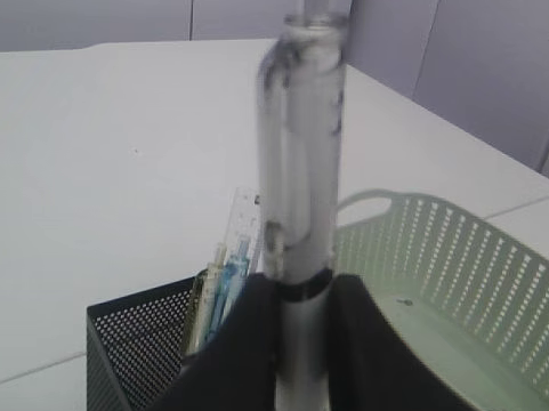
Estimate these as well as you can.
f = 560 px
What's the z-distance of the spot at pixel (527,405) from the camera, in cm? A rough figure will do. Roughly 40 cm.
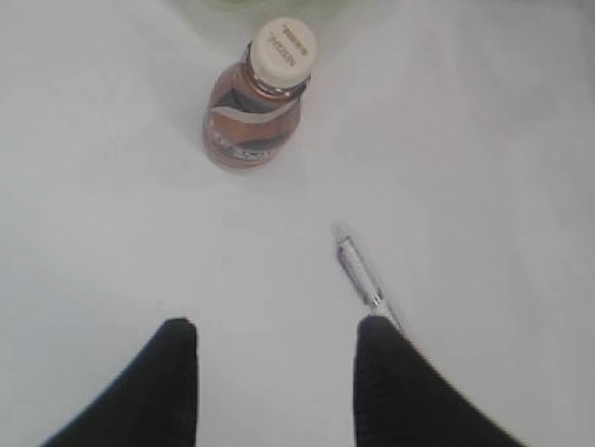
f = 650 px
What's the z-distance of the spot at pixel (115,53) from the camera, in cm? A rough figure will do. Roughly 45 cm.
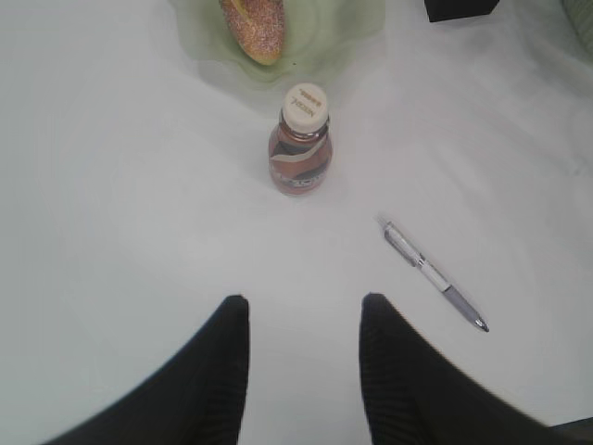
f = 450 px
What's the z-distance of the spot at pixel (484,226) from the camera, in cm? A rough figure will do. Roughly 46 cm.
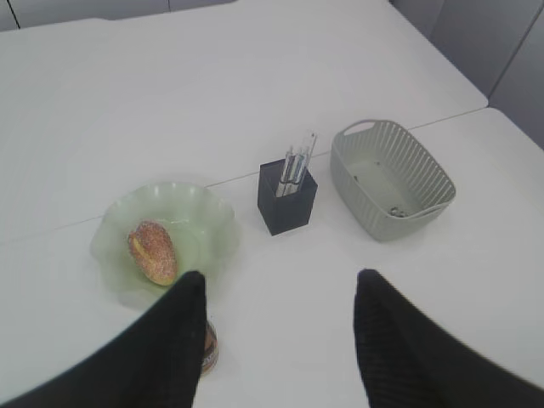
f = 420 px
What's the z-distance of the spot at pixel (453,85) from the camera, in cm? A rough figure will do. Roughly 101 cm.
